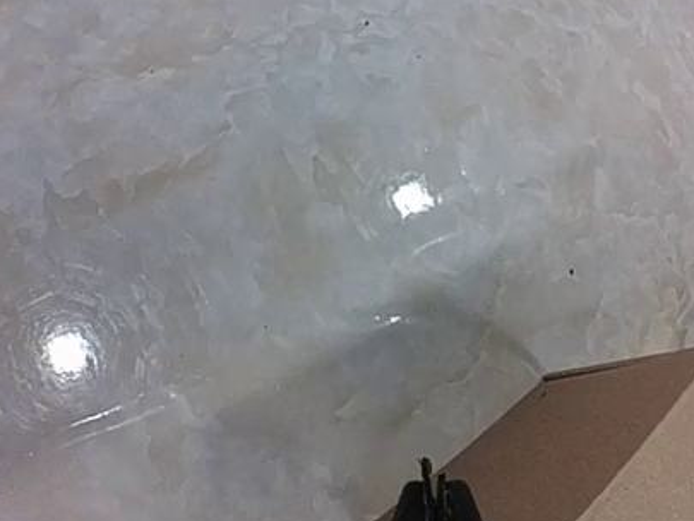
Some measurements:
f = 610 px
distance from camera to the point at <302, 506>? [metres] That's 0.215 m.
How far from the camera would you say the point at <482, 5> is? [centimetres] The point at <482, 5> sits about 30.6 cm away.
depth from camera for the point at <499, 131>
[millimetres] The depth is 287 mm.
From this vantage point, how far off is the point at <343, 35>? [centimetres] Looks like 27.2 cm.
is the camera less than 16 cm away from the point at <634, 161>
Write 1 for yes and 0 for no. 0
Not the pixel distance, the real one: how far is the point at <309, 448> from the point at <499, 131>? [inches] Straight line: 6.9 in.
